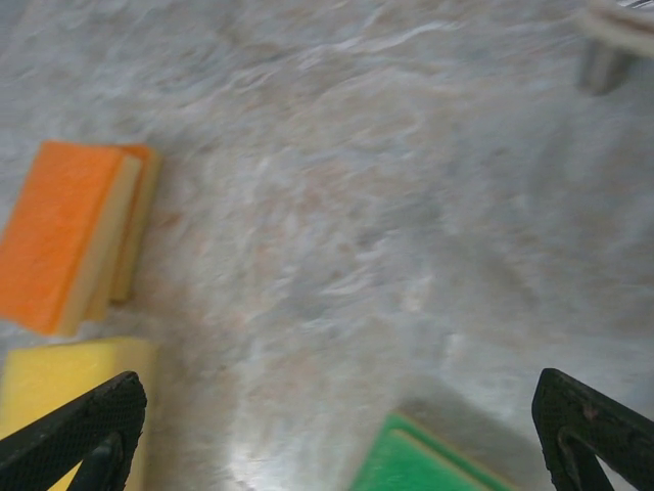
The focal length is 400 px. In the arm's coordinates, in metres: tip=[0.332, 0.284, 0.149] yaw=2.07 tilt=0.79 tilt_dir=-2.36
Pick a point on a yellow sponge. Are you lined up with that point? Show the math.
Yellow sponge: pixel (44, 377)
Going straight down, the gripper lands at: (406, 379)
Offset right in the picture ~ -0.182 m
Offset up in the picture ~ 0.001 m
Picture right, in the arm's axes = (cos(yaw), sin(yaw)) = (cos(2.07), sin(2.07)) = (-0.479, 0.878)
Picture up, in the arm's axes = (-sin(yaw), cos(yaw)) = (-0.878, -0.479)
Move = offset right * picture right + offset up * picture up = -0.182 * (-0.479, 0.878) + 0.001 * (-0.878, -0.479) = (0.086, -0.160) m
Target = tip + move = (0.332, 0.284) + (0.086, -0.160) = (0.418, 0.124) m
Length of the move = sqrt(0.086**2 + (-0.160)**2) = 0.182 m
Lined up (within 0.02 m)? 0.182 >= 0.02, so no
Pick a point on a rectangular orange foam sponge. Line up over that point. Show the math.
Rectangular orange foam sponge: pixel (74, 202)
Going straight down, the gripper lands at: (406, 379)
Offset right in the picture ~ -0.183 m
Offset up in the picture ~ 0.102 m
Picture right, in the arm's axes = (cos(yaw), sin(yaw)) = (cos(2.07), sin(2.07)) = (-0.479, 0.878)
Picture up, in the arm's axes = (-sin(yaw), cos(yaw)) = (-0.878, -0.479)
Move = offset right * picture right + offset up * picture up = -0.183 * (-0.479, 0.878) + 0.102 * (-0.878, -0.479) = (-0.002, -0.210) m
Target = tip + move = (0.332, 0.284) + (-0.002, -0.210) = (0.330, 0.074) m
Length of the move = sqrt((-0.002)**2 + (-0.210)**2) = 0.210 m
Lined up to begin with (within 0.02 m)? 0.210 >= 0.02, so no
